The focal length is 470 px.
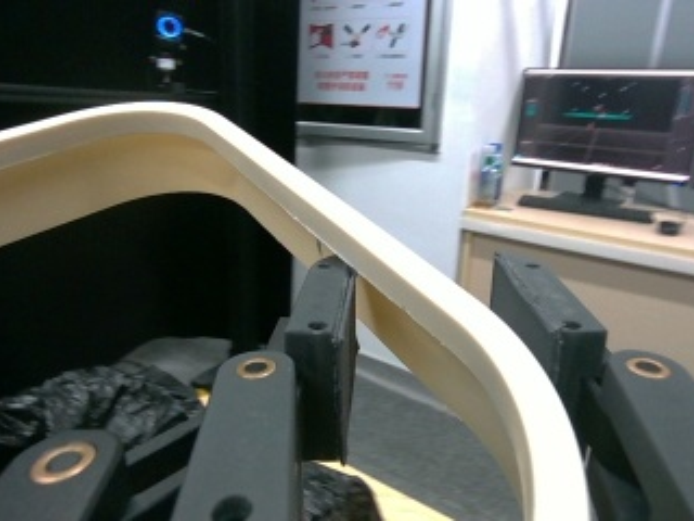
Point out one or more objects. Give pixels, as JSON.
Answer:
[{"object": "ring", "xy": [252, 153]}, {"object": "bag", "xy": [24, 413]}]

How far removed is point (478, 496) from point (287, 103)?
4.358 feet

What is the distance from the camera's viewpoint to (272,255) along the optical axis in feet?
5.741

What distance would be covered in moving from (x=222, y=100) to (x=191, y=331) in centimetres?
86.5

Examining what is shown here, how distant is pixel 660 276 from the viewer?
1.200m

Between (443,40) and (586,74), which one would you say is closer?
(443,40)

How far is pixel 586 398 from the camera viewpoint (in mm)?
73

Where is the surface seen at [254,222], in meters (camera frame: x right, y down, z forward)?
(-0.324, -0.136, 1.714)

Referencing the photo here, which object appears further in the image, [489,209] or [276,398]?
[489,209]

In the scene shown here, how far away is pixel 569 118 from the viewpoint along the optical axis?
1601mm

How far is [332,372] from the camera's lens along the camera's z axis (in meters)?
0.077

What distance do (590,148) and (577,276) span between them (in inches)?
20.67

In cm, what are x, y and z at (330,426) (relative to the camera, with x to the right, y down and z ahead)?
(-0.3, 2.8, 7.9)

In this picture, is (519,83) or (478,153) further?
(519,83)

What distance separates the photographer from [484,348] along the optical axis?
0.078 m

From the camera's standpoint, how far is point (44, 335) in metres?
1.446

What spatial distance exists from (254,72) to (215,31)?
16.6cm

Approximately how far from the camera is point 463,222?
1509mm
